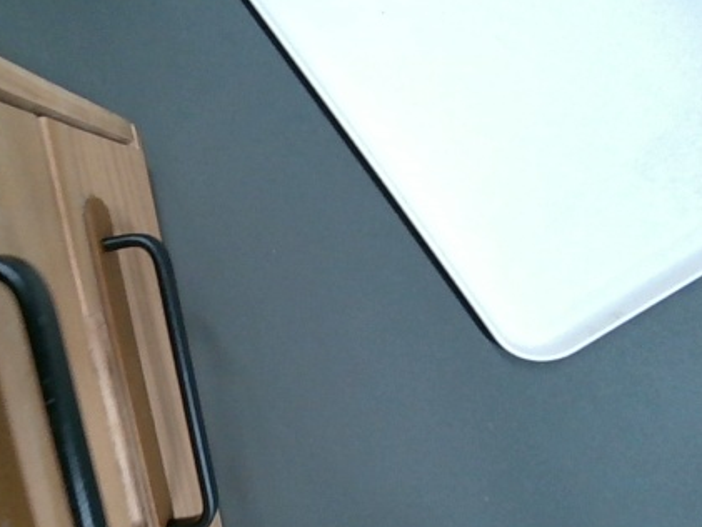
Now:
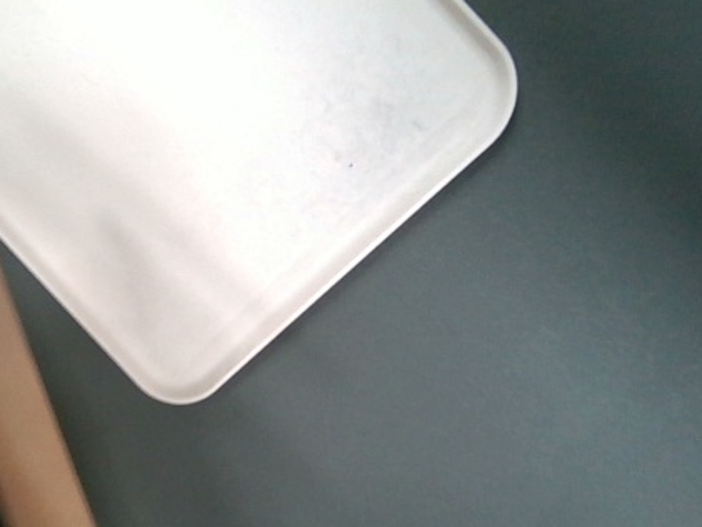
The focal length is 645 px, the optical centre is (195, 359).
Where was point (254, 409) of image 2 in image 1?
[600, 374]
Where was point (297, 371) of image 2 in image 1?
[654, 342]
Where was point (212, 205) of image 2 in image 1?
[608, 177]
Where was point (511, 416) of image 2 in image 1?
out of view
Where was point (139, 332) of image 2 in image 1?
[502, 290]
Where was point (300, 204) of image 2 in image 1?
[699, 185]
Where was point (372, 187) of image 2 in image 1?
out of view
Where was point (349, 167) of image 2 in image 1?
out of view
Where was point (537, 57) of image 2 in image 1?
out of view
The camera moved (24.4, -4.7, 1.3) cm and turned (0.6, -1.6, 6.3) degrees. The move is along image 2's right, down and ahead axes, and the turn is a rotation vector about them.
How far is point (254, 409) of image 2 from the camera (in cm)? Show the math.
Same point in image 1: (600, 374)
Lens distortion: small
Corrected for the turn = (600, 374) rotated by (-0.6, 1.6, -6.3) degrees = (625, 335)
Shift in x = 625 - 254 = 371 px
Pixels from centre = 625 - 195 = 430 px
Depth = (focal length · move right - pixels from centre · move ahead) / shift = (645 · 24.4 - 430 · 1.3) / 371 = (15738 - 559) / 371 = 15179 / 371 = 40.9 cm
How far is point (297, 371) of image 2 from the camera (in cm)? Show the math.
Same point in image 1: (654, 342)
Lens distortion: small
Corrected for the turn = (654, 342) rotated by (-0.6, 1.6, -6.3) degrees = (677, 296)
Shift in x = 677 - 297 = 380 px
Pixels from centre = 677 - 195 = 482 px
Depth = (focal length · move right - pixels from centre · move ahead) / shift = (645 · 24.4 - 482 · 1.3) / 380 = (15738 - 626.6) / 380 = 15111.4 / 380 = 39.8 cm
